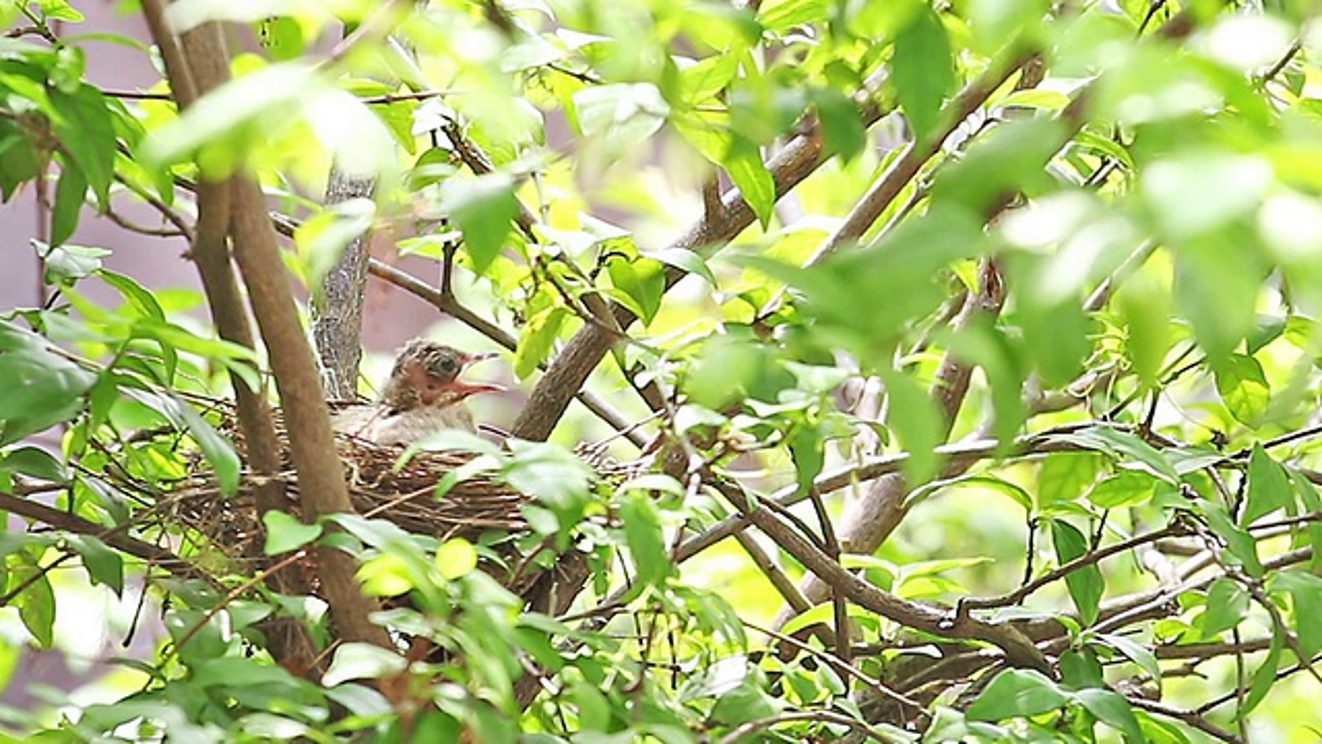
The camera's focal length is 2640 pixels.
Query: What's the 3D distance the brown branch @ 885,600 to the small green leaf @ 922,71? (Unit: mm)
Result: approx. 262 millimetres
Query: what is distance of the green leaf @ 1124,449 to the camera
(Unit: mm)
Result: approx. 752 millimetres
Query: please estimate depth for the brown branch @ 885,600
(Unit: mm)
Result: approx. 815 millimetres
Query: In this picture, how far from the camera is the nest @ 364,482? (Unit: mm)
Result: approx. 858 millimetres
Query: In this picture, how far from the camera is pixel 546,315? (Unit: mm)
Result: approx. 747 millimetres
